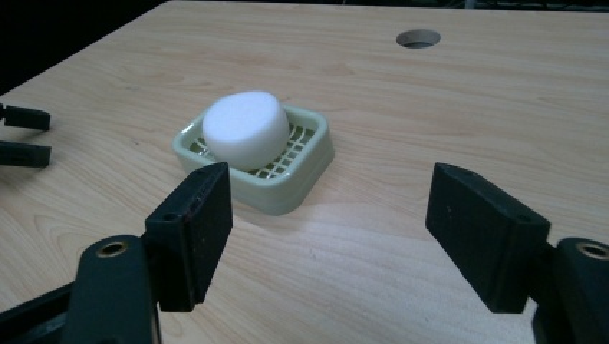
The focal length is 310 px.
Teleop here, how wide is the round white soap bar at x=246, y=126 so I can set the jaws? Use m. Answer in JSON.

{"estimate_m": 0.063}

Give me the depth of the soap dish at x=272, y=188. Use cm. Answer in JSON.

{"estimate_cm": 21.3}

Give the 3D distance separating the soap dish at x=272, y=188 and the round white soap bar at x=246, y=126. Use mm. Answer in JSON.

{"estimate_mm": 51}

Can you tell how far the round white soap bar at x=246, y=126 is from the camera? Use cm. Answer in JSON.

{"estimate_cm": 22.8}

